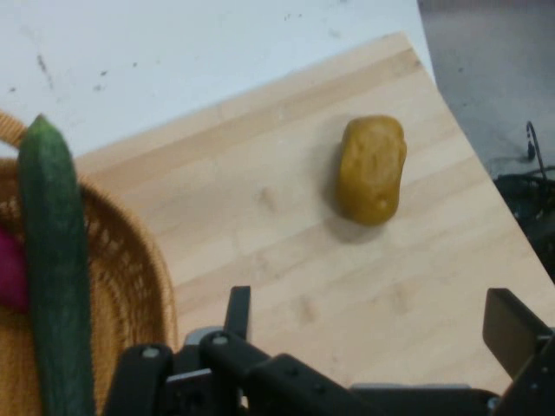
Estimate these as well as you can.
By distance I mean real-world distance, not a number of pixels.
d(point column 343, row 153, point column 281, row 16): 0.185 m.
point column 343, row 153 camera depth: 0.432 m.
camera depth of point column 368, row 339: 0.427 m.
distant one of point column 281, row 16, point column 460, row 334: Point column 281, row 16.
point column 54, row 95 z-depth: 0.487 m.
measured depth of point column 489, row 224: 0.463 m.
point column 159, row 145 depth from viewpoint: 0.473 m.
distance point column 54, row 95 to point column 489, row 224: 0.409 m.
